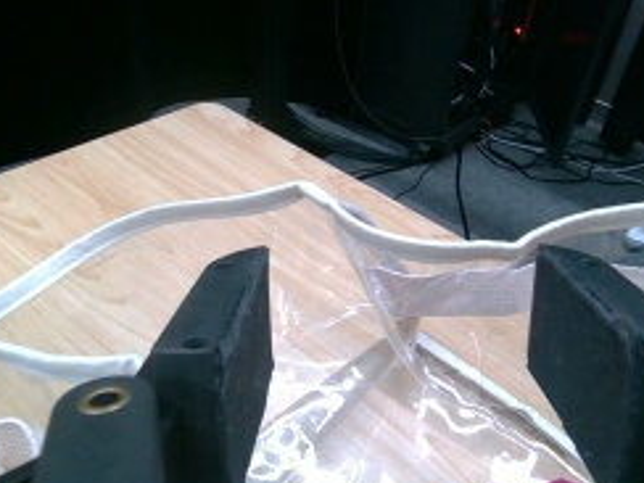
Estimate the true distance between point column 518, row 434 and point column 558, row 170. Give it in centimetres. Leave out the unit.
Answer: 164.1
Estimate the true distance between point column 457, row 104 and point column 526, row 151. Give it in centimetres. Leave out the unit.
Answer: 31.4
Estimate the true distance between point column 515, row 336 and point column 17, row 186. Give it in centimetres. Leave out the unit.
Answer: 42.7
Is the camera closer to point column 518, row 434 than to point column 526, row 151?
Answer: yep
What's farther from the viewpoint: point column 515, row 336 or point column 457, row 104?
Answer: point column 457, row 104
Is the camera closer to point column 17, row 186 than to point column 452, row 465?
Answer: nope
